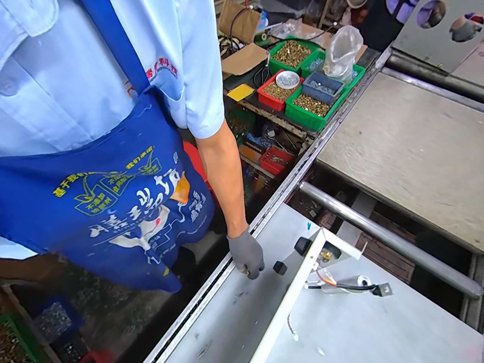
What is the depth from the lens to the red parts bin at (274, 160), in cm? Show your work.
Opposite edges: (283, 149), (266, 170)
Real size across the view ≈ 15.8 cm
Apparent size = sqrt((283 - 266)^2 + (170 - 149)^2) = 27 px
Focal length ≈ 210 px
Distance = focal length * real size / apparent size = 210 * 15.8 / 27 = 122.9 cm
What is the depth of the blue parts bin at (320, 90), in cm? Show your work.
Opposite edges: (304, 79), (338, 94)
Real size across the view ≈ 15.8 cm
Apparent size = sqrt((338 - 304)^2 + (94 - 79)^2) = 37 px
Distance = focal length * real size / apparent size = 210 * 15.8 / 37 = 89.7 cm
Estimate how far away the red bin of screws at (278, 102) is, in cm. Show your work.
Opposite edges: (284, 70), (261, 103)
Real size across the view ≈ 17.9 cm
Apparent size = sqrt((284 - 261)^2 + (103 - 70)^2) = 40 px
Distance = focal length * real size / apparent size = 210 * 17.9 / 40 = 94.0 cm
